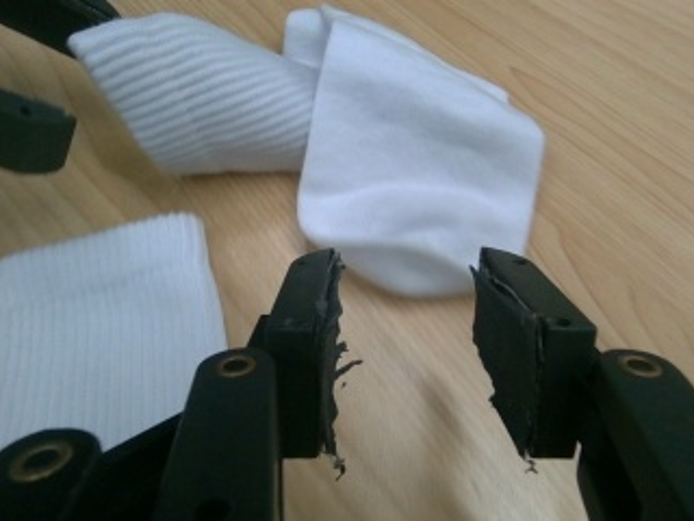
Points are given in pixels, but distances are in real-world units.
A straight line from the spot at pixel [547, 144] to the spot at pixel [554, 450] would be 14.4 cm long.
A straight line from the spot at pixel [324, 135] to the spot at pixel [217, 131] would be 3.5 cm long.
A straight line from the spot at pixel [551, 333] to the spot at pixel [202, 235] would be 12.7 cm long.
